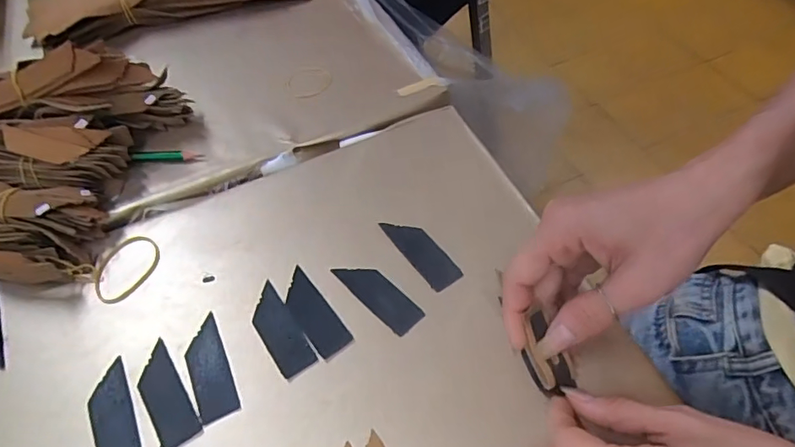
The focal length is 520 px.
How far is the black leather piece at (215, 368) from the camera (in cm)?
31.2
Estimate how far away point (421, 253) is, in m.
0.349
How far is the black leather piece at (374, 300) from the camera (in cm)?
33.5
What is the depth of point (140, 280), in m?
0.358
